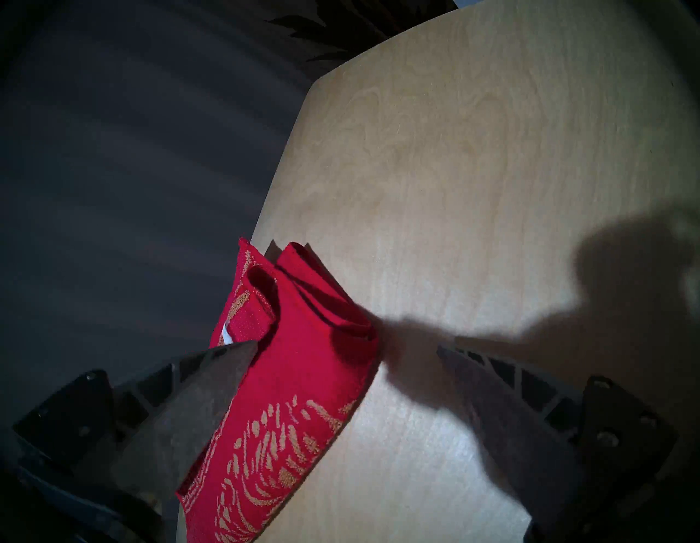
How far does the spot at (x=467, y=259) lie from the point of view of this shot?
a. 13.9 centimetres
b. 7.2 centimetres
a.
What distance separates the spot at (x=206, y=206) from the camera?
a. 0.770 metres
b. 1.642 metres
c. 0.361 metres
a.
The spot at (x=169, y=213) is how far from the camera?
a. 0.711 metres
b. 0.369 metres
a.
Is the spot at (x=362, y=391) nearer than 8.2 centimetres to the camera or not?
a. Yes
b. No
b.
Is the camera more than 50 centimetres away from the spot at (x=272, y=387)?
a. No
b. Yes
a.
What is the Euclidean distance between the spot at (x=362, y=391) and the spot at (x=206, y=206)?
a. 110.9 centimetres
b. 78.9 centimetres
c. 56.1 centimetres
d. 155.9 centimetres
b.
